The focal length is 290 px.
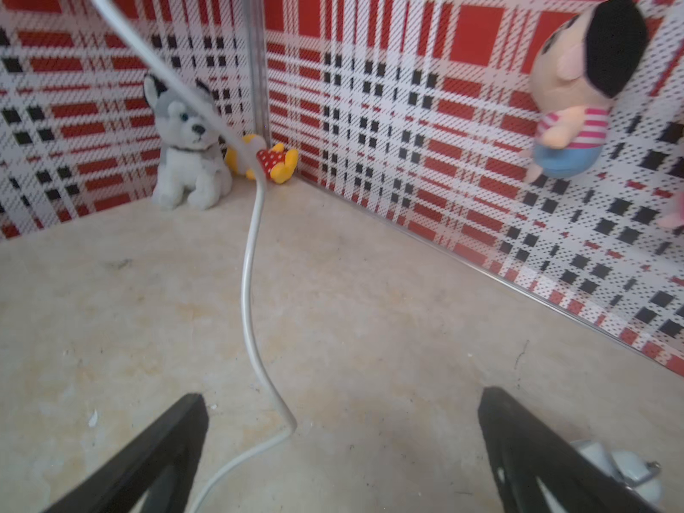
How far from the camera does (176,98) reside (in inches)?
20.33

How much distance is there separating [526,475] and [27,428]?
0.44 m

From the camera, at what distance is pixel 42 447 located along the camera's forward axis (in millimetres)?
279

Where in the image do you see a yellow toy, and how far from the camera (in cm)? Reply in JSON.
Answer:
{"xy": [277, 164], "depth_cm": 71.6}

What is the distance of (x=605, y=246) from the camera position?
1.536ft

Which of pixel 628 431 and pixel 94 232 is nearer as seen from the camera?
pixel 628 431

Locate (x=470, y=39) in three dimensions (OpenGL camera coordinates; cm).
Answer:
(20.9, 33.0, -46.3)

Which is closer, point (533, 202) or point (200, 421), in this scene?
point (200, 421)

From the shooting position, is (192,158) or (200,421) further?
(192,158)

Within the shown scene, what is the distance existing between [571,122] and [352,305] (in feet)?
1.17

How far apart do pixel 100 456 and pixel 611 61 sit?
2.095 feet

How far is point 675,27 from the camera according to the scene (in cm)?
33.0

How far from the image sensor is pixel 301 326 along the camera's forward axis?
0.42m

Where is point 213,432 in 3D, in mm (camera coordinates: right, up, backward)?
(-135, -173, -304)

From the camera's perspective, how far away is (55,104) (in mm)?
515

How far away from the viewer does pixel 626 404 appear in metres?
0.38

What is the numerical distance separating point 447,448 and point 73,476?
1.201 feet

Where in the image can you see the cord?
[248,284]

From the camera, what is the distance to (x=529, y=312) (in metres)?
0.49
